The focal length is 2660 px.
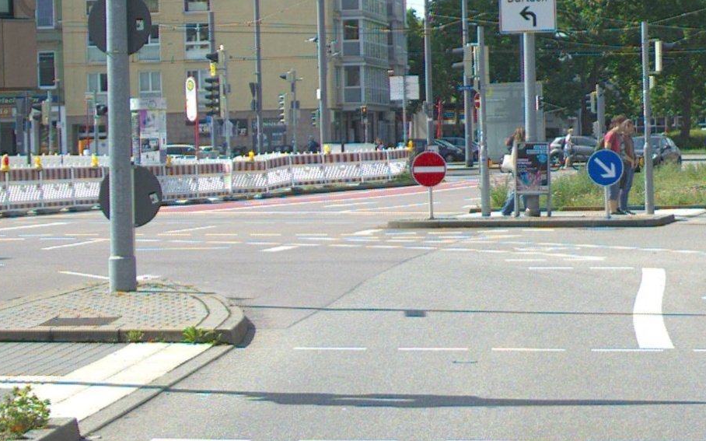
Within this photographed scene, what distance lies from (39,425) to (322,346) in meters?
6.50

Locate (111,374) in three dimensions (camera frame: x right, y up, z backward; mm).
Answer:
(-1516, -963, -16838)

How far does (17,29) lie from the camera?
227 ft

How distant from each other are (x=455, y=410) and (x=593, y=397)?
3.64 feet

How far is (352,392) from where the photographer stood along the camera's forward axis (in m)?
16.0

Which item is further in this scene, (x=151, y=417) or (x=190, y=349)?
(x=190, y=349)

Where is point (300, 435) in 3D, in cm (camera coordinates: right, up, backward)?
(-27, -109, -1361)

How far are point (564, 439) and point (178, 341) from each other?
20.6 feet

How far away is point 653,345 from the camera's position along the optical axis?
63.4ft

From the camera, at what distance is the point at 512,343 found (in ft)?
64.5

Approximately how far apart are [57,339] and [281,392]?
12.4ft

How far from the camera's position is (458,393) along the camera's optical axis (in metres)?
15.9

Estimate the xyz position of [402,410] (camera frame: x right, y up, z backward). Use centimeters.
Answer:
(28, -106, -1507)

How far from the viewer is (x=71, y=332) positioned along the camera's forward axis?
63.6ft

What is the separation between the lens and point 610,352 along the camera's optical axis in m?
18.8

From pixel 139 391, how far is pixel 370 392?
138 cm

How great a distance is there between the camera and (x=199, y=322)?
65.3 feet

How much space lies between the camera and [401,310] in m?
23.5

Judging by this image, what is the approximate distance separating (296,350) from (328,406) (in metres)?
3.96
